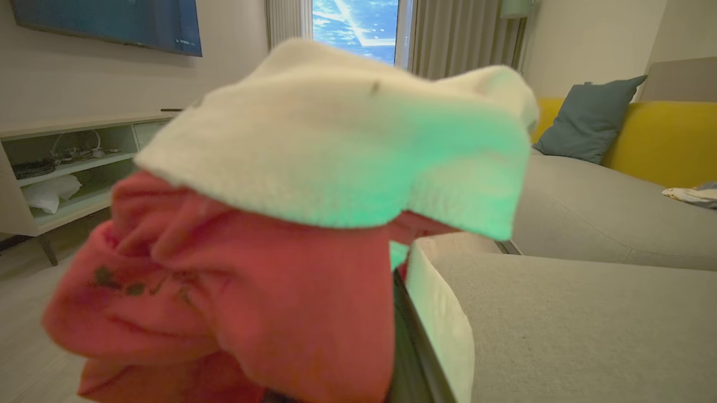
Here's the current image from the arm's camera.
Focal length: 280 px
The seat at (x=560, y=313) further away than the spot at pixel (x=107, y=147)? nope
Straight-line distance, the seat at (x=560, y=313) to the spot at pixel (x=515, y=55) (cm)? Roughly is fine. about 379 cm
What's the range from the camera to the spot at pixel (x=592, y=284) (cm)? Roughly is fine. about 40 cm
